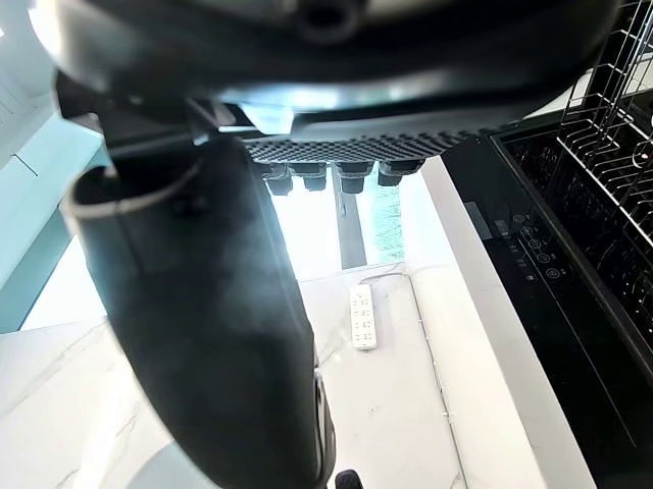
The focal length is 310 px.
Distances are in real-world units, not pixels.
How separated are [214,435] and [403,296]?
100.1 centimetres

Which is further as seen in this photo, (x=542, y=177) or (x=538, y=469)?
(x=542, y=177)

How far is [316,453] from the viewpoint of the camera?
8.0 centimetres

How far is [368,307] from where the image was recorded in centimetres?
99.7

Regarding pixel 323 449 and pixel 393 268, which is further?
pixel 393 268

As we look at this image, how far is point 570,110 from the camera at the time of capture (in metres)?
0.542

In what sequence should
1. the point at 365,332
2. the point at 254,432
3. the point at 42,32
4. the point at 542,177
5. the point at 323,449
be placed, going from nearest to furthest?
the point at 42,32
the point at 254,432
the point at 323,449
the point at 542,177
the point at 365,332

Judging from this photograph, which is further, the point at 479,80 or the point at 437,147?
the point at 437,147

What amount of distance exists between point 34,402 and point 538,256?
5.139ft

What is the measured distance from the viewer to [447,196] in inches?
18.96

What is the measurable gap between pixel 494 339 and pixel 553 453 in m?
0.109

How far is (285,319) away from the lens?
0.215ft

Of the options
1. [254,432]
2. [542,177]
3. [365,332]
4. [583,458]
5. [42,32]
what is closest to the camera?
[42,32]

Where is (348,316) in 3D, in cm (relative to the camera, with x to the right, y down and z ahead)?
(6.2, 22.0, 102.7)

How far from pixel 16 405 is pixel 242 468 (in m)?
1.585

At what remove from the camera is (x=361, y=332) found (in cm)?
94.9

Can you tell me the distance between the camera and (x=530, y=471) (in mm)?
289

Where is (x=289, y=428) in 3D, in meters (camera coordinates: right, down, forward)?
(-0.009, 0.039, 0.068)

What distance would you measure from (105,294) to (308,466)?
63mm

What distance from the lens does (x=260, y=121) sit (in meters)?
0.063

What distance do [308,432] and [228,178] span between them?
0.062 m

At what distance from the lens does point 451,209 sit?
46.4 centimetres

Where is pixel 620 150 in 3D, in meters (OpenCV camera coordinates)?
(0.471, -0.162, 0.488)
